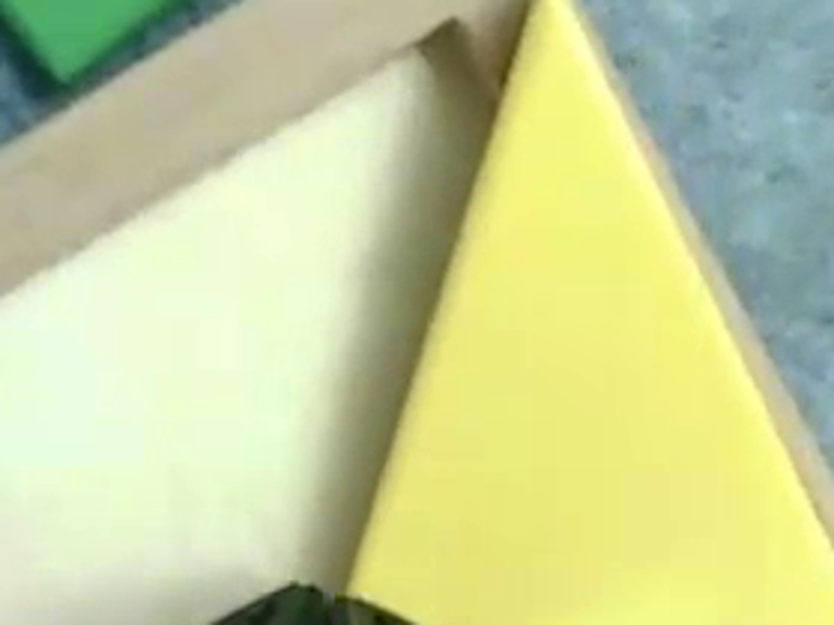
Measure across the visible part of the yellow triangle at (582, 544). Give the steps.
True span ≈ 3.5 cm
Endpoints: (419, 623), (783, 449)
Span in the image = √((783 − 419)² + (623 − 449)²) = 403 px
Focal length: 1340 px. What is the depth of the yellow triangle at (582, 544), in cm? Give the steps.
Distance = focal length × true span ÷ span in the image = 1340 × 3.5 ÷ 403 = 11.6 cm
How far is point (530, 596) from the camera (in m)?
0.117
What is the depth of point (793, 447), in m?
0.121
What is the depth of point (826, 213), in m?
0.127
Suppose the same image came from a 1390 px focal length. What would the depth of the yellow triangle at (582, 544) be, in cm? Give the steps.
Distance = focal length × true span ÷ span in the image = 1390 × 3.5 ÷ 403 = 12.1 cm
